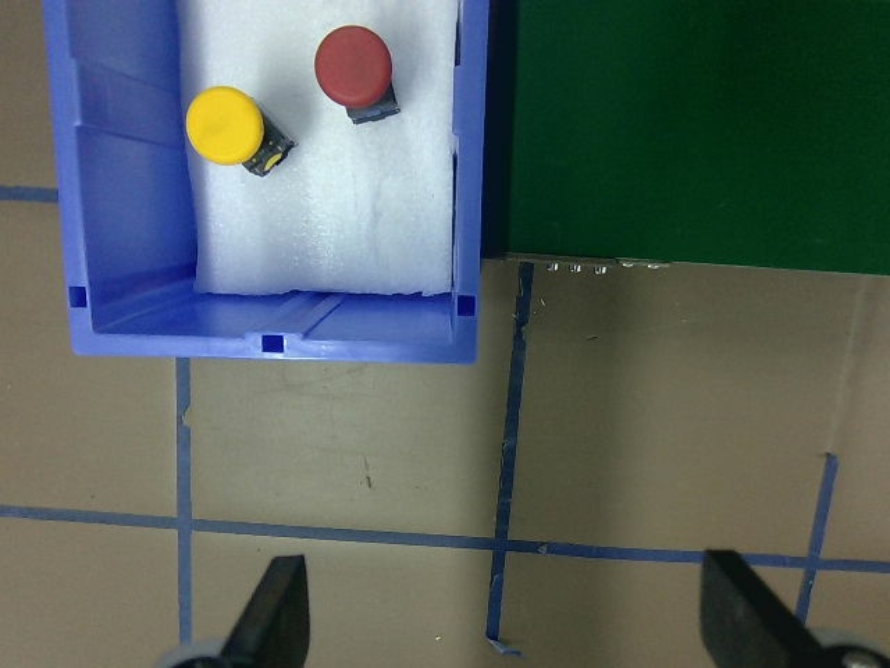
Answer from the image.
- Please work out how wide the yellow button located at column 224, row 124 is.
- approx. 1.5 inches
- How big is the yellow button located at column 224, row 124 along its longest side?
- approx. 2.3 inches
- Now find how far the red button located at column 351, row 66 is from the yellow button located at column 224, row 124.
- approx. 2.8 inches
